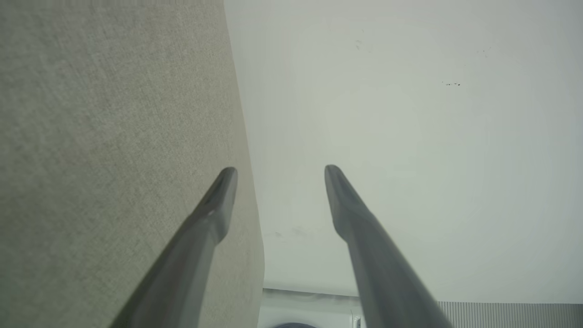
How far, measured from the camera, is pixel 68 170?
0.111 m

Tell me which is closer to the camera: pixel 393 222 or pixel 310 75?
pixel 310 75

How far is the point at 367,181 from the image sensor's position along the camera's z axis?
0.769 metres

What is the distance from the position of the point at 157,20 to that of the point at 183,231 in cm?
16.9

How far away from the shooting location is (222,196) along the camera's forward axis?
87mm

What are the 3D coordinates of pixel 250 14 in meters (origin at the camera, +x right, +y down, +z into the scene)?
(-0.095, -0.340, 0.529)

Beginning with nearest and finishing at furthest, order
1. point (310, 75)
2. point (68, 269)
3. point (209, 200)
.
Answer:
point (209, 200)
point (68, 269)
point (310, 75)

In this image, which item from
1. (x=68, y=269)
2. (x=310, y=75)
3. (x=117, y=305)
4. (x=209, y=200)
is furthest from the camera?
(x=310, y=75)

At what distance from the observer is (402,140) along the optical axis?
668 mm

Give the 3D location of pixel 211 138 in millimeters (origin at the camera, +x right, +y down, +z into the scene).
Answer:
(-90, -20, 253)

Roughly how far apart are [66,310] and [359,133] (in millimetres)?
666

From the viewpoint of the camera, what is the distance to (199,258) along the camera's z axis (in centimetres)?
6.6

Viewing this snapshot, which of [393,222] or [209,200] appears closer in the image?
[209,200]

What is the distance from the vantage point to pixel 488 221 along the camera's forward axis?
81.0cm

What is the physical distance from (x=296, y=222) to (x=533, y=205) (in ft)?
2.740

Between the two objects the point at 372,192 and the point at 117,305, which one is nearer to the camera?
the point at 117,305

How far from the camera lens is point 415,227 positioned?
867 mm

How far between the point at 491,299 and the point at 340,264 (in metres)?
0.673

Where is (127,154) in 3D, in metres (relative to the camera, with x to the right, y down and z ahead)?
(-0.107, -0.001, 0.144)

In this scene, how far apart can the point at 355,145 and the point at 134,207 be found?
629 mm

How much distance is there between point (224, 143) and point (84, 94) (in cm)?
17.8

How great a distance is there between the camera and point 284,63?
1.912 feet

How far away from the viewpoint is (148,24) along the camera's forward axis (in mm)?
155
